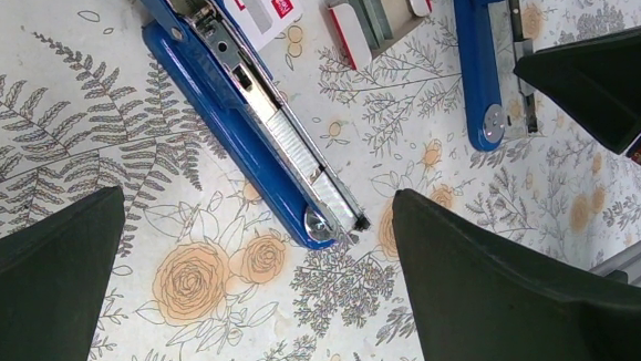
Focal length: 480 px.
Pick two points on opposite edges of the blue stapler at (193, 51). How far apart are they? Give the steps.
Real span: about 3.6 cm
Edges: (166, 70), (235, 24)
Span in pixels = sqrt((235 - 166)^2 + (70 - 24)^2) = 83 px
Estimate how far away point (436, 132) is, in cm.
32.1
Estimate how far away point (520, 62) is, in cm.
30.0
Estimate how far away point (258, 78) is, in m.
0.205
